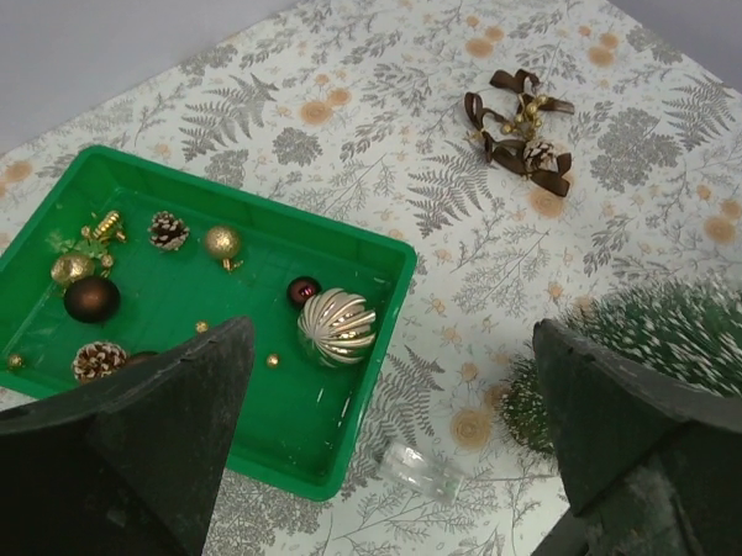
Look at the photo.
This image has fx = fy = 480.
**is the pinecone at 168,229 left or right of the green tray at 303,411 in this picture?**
Left

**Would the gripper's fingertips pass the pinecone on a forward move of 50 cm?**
Yes

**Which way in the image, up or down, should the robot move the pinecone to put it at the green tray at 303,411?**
Down

